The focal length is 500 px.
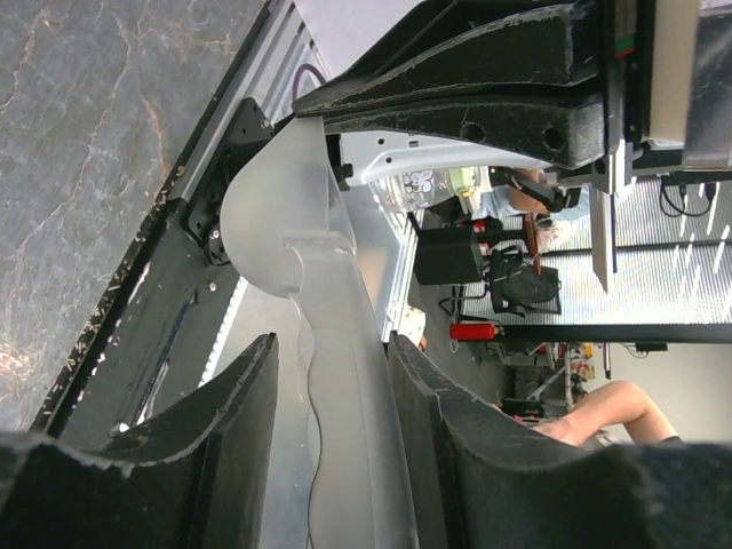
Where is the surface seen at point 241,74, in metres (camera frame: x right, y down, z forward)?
(-0.148, -0.237, 0.577)

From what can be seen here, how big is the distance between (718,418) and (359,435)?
4.552 meters

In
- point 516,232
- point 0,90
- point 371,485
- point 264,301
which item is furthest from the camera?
point 516,232

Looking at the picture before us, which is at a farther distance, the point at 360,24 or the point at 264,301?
the point at 360,24

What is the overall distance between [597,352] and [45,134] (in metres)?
4.730

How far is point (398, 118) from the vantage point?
0.645 ft

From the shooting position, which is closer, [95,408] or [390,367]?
[390,367]

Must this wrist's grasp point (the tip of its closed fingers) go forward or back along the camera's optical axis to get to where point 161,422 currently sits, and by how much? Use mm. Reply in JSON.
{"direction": "back", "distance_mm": 69}

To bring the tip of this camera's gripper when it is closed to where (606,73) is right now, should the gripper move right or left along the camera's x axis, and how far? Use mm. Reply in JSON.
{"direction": "right", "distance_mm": 82}

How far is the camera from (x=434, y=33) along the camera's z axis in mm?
200

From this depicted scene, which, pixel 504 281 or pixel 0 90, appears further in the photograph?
pixel 504 281

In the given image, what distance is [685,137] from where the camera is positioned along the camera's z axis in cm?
12.4

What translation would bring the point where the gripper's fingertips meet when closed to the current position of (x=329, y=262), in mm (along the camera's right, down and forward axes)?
(-2, -23, 13)

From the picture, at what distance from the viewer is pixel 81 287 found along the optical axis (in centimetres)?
37.6

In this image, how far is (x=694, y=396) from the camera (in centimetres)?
384.6

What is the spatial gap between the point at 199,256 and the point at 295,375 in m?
0.225

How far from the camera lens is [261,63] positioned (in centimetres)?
61.3

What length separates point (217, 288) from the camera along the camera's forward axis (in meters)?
0.516

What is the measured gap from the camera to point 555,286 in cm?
423.7

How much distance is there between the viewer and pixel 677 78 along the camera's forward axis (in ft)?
0.454

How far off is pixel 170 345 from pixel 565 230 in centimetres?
325.8

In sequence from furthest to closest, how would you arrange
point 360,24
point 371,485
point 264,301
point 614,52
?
point 360,24 > point 264,301 > point 614,52 > point 371,485

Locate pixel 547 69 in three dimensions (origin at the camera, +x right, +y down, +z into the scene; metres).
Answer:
(0.055, -0.063, 0.154)

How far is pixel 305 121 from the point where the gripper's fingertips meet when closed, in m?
0.102

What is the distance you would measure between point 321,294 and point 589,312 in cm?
433.7

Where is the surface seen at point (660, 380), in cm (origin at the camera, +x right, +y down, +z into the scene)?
(230.4, 83.1, 397.8)

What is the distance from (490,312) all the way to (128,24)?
4.179 metres
